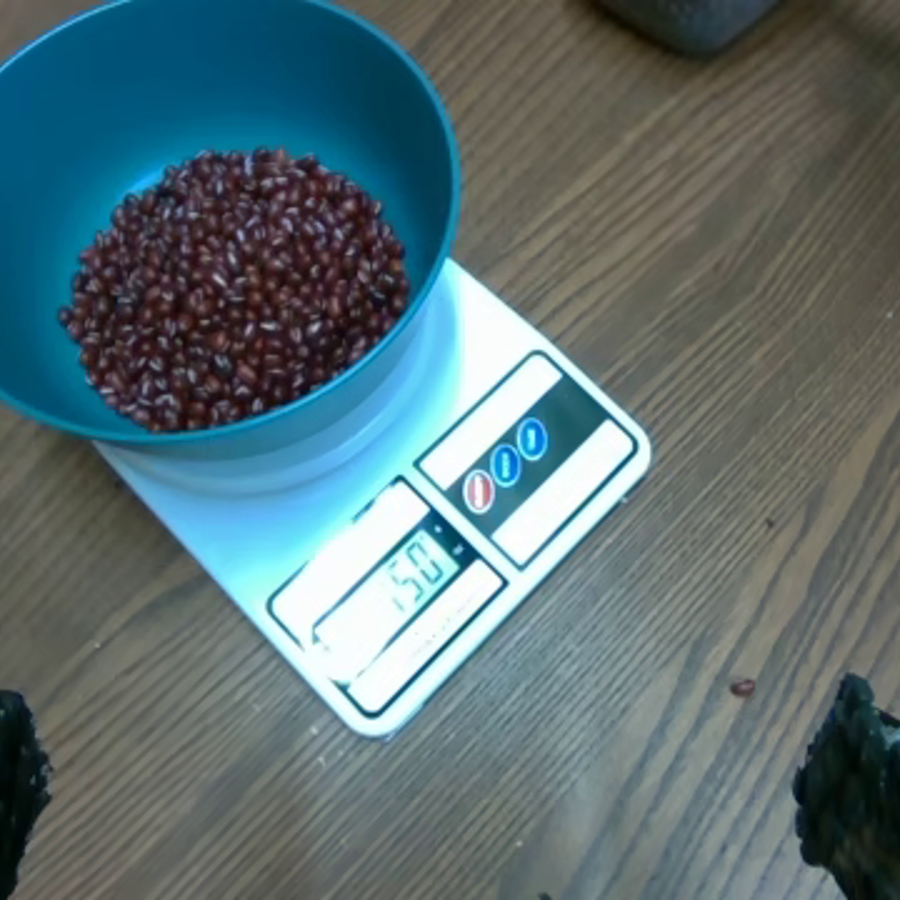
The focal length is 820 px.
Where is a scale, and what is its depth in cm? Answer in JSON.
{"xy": [561, 476], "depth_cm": 30.2}
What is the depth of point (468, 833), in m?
0.275
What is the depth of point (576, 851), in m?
0.272
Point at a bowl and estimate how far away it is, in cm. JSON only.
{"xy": [13, 176], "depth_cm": 27.9}
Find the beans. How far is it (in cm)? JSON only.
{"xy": [238, 278], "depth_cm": 28.0}
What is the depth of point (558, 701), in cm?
28.9
